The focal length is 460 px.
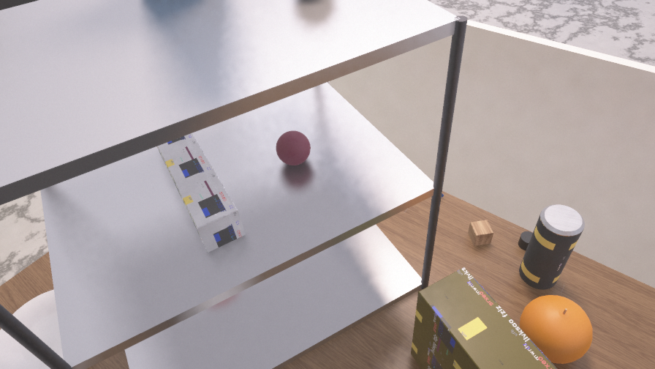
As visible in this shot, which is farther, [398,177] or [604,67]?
[604,67]

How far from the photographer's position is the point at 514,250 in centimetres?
71.7

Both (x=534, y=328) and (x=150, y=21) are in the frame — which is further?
(x=534, y=328)

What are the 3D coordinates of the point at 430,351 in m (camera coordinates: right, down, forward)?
(0.123, 0.198, 0.541)

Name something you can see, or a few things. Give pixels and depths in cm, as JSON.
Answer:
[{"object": "can", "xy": [550, 246], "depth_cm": 59.5}, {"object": "box", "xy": [202, 192], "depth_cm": 49.3}, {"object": "ball", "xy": [293, 148], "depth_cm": 54.4}, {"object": "block", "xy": [480, 233], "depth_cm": 71.2}]

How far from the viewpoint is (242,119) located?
2.135 ft

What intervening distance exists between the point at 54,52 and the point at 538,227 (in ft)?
1.909

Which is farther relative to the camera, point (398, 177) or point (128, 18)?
point (398, 177)

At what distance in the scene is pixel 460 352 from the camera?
46.3 cm

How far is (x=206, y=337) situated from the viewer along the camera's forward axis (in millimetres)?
640

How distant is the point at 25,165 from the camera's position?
29.4 cm

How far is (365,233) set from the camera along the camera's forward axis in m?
0.747

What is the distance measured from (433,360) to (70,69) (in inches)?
19.10

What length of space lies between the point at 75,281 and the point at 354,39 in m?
0.373

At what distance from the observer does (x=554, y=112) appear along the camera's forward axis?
2.935 feet

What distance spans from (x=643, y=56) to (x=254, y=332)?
2.615 m

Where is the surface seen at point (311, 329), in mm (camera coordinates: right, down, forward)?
(-23, 202, 637)

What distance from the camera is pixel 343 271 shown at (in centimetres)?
69.9
